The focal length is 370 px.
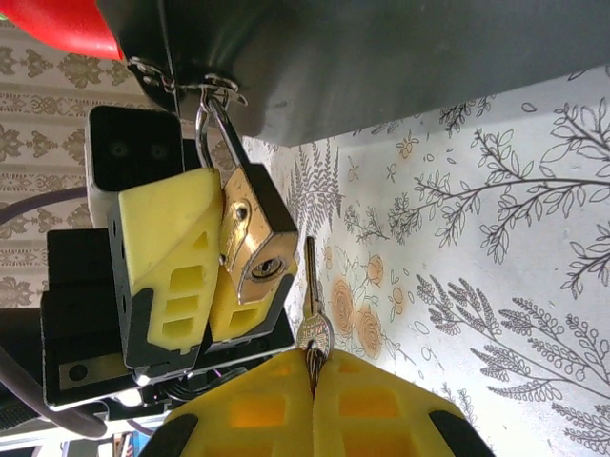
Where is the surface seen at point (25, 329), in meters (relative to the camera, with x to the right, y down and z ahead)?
(-0.144, 0.052, 0.187)

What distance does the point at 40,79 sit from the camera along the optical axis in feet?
2.179

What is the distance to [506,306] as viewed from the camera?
0.403ft

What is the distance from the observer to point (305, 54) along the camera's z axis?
0.101 metres

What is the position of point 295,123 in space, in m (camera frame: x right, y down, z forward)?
(-0.005, -0.046, 0.163)

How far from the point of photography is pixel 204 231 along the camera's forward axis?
0.105 meters

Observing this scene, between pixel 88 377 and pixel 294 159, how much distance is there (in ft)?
0.873

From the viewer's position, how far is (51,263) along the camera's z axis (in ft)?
0.477

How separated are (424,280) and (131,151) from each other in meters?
0.149

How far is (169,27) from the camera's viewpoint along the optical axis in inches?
3.62

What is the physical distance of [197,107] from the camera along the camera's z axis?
14.3cm

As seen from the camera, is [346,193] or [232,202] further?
[346,193]

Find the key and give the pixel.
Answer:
[310,287]

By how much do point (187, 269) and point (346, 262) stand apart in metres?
0.151

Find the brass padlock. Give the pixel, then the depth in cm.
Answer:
(250,233), 9.1 cm

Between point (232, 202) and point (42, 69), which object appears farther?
point (42, 69)

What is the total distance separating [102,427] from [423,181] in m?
0.182

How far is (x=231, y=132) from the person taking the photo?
0.114 m

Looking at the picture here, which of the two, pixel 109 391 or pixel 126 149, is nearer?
pixel 109 391
